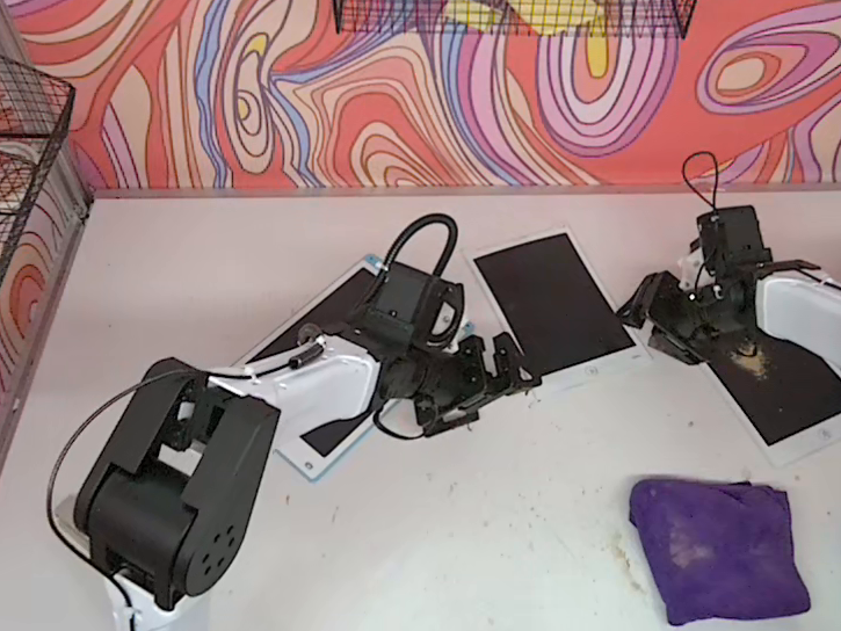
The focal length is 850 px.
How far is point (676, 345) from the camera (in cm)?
96.5
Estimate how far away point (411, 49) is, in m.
1.101
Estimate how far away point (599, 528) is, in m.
0.917
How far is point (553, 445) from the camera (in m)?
0.975
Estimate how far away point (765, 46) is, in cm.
110.3
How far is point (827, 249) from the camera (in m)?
1.198
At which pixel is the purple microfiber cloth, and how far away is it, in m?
(717, 549), 0.849 m
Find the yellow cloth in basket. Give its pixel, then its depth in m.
(551, 5), 0.925 m
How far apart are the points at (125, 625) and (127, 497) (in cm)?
10.7
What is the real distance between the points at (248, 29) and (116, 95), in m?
0.213
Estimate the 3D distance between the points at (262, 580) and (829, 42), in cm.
94.4
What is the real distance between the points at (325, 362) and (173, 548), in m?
0.195
